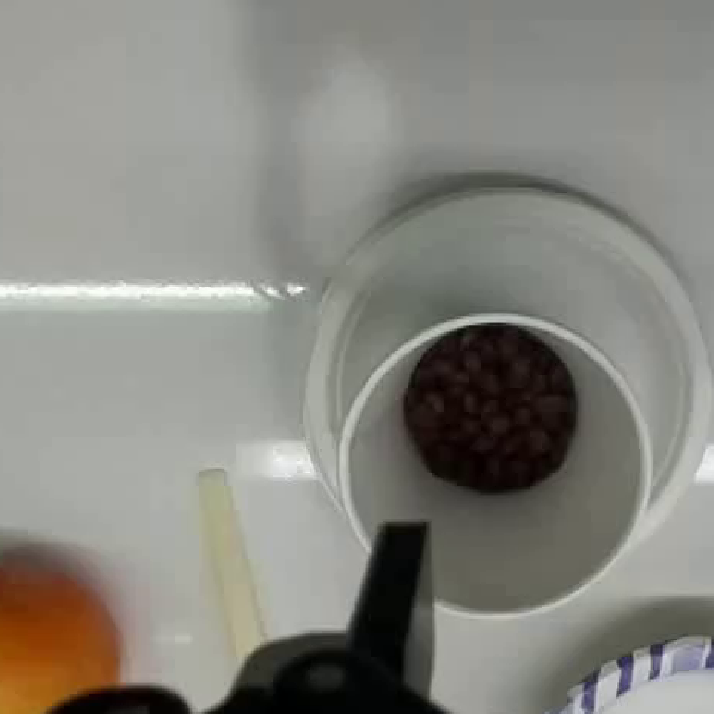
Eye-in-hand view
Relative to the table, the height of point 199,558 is 0.0 centimeters.
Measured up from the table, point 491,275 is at 3.7 centimeters.
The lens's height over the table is 40.9 centimeters.
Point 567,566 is 3.7 centimeters above the table.
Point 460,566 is 3.7 centimeters above the table.
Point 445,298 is 4.8 centimeters above the table.
